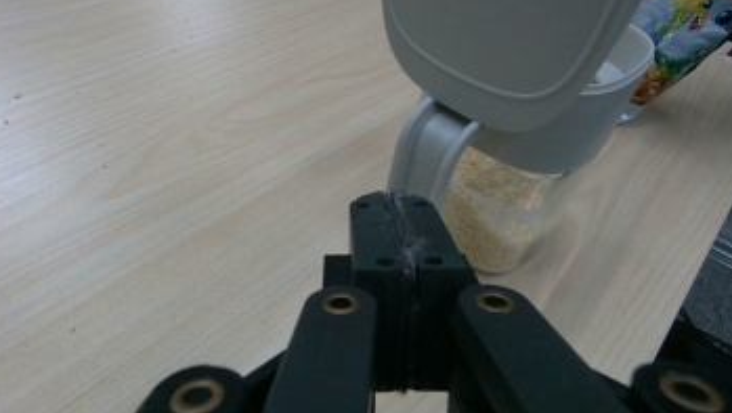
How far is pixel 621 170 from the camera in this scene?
0.286 m

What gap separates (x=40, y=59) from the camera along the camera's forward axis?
31.4 centimetres

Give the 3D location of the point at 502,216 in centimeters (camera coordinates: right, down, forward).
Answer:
(5.7, 0.4, 19.4)

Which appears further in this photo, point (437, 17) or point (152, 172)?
point (152, 172)

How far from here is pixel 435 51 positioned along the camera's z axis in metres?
0.145

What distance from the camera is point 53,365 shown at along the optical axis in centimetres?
17.1

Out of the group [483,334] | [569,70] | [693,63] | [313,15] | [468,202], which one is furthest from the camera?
[313,15]

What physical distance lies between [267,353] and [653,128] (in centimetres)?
30.2

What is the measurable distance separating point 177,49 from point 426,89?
0.261m

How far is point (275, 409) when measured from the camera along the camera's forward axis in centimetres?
5.2

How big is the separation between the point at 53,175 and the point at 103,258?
0.071 meters

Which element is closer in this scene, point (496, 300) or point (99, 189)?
point (496, 300)

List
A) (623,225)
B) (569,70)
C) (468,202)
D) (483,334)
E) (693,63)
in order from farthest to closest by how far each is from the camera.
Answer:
(693,63) > (623,225) > (468,202) > (569,70) > (483,334)

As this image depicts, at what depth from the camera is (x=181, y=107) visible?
0.289 m

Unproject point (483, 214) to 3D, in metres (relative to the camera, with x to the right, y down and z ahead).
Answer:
(0.050, 0.003, 0.197)

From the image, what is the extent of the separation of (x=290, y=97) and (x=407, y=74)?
6.59 inches

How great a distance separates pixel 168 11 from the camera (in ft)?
1.265

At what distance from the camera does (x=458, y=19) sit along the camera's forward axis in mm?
134

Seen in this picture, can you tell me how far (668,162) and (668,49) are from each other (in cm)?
7.1

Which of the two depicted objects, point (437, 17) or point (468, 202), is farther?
point (468, 202)

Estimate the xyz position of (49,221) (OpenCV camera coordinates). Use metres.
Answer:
(-0.155, 0.007, 0.216)

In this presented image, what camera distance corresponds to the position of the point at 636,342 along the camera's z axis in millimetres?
201

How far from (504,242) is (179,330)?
143mm
